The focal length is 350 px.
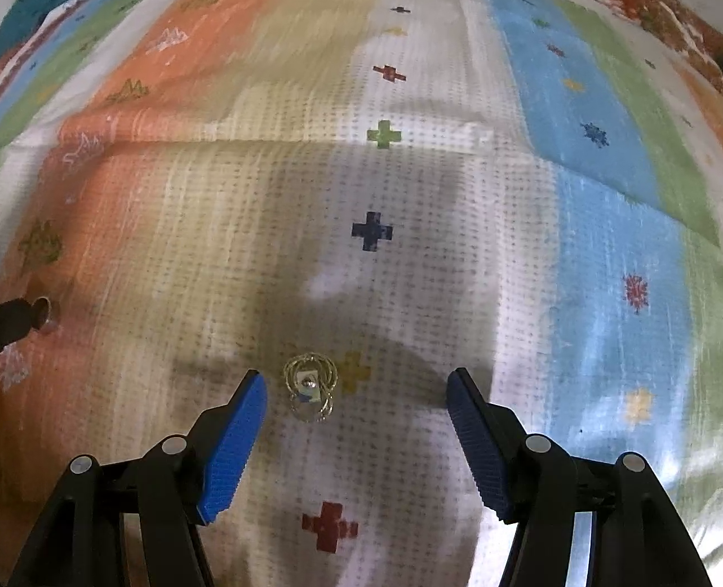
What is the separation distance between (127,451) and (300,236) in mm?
119

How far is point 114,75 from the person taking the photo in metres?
0.18

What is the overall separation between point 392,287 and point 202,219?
89 millimetres

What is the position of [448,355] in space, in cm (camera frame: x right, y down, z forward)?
(3.2, 2.3, 12.4)

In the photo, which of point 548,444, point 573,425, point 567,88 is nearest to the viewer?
point 548,444

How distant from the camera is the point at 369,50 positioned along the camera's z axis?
18.5 cm

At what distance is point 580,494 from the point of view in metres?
0.06

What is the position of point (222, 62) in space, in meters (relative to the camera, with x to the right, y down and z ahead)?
(-0.093, -0.155, 0.181)

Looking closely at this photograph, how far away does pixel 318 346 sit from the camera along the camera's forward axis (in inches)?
4.97

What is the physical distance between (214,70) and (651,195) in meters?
0.30

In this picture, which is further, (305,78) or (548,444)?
(305,78)

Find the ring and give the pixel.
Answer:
(43, 313)

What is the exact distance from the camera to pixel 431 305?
0.13m

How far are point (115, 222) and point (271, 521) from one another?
0.15m

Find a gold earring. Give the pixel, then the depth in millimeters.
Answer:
(310, 386), 121 millimeters

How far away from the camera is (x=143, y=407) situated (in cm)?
11.6

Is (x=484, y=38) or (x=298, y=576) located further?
(x=484, y=38)

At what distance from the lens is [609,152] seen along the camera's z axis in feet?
0.56

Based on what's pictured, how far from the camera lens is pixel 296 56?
0.593 feet
